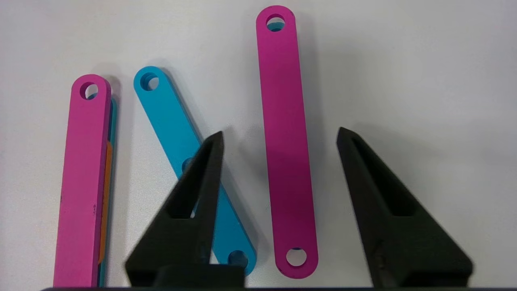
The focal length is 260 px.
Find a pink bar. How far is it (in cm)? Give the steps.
Location: (76, 266)
Endpoints: (62, 179), (103, 182)
Size in the image = √((103 - 62)² + (182 - 179)²) = 41 px
Physical size ≈ 2.0 cm
Depth = focal length · physical size / size in the image = 260 · 2.0 / 41 = 12.7 cm
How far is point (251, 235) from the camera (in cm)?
13.2
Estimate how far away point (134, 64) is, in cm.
14.6
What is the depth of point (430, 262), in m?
0.07
